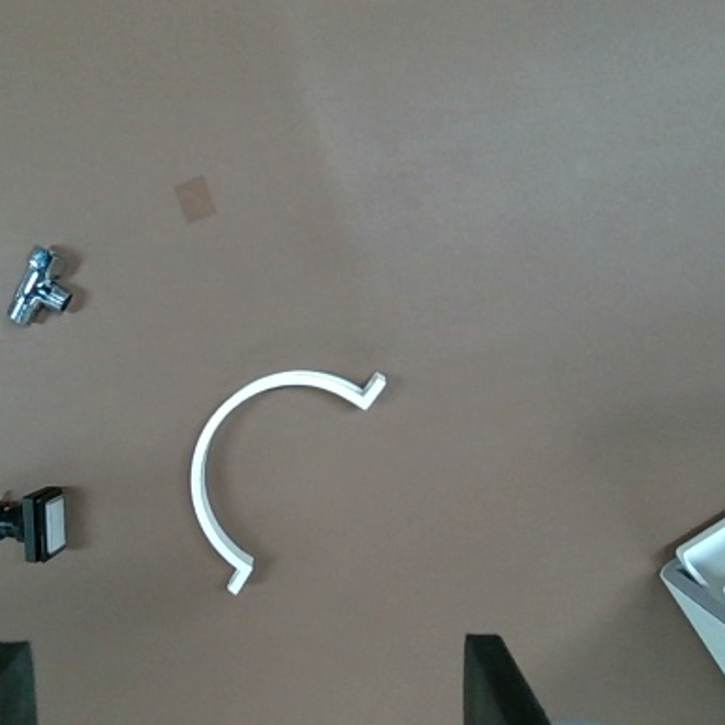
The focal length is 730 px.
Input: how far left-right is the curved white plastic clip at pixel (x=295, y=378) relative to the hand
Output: 0.7 centimeters right
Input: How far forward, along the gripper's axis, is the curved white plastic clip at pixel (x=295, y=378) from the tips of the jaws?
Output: Approx. 38.0 centimeters
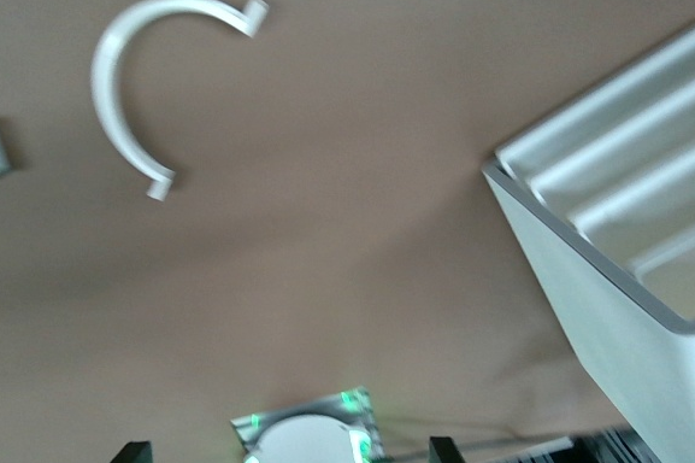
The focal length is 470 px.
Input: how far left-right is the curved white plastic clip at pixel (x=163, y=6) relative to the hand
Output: 11.8 centimeters left
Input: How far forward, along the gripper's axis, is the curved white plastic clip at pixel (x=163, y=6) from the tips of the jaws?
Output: Approx. 22.9 centimeters
